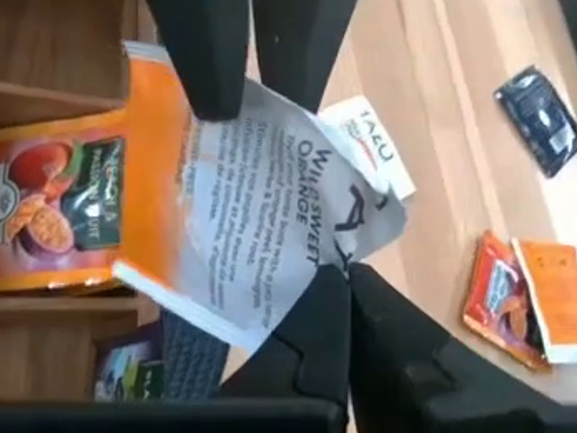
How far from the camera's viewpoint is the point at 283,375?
0.064 m

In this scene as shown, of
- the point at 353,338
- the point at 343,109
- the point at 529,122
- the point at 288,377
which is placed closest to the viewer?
the point at 288,377

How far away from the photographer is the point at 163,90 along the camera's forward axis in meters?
0.109

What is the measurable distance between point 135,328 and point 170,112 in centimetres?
10.6

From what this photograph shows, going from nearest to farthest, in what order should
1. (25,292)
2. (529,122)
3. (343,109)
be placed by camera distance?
(25,292) < (343,109) < (529,122)

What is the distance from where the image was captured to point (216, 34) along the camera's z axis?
9.6 cm

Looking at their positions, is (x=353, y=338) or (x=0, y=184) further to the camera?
(x=0, y=184)

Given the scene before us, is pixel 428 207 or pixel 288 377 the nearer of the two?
pixel 288 377

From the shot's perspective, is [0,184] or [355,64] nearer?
[0,184]

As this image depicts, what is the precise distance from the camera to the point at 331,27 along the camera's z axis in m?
0.109

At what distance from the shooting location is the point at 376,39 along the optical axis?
35.4 cm

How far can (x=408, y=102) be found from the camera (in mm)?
351

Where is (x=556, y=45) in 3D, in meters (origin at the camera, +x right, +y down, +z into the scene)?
(0.227, -0.144, 0.449)

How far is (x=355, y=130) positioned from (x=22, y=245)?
19.2 centimetres

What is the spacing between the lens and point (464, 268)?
33.2 cm

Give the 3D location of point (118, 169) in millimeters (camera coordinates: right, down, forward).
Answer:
(-63, -18, 203)

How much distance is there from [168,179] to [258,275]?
1.06 inches

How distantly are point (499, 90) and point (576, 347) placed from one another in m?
0.186

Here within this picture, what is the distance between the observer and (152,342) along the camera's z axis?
0.174m

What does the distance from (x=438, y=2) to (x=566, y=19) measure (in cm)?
15.4

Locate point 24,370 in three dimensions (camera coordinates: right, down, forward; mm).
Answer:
(-100, 58, 207)

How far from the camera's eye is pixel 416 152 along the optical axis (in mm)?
342

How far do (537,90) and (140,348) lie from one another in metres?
0.362
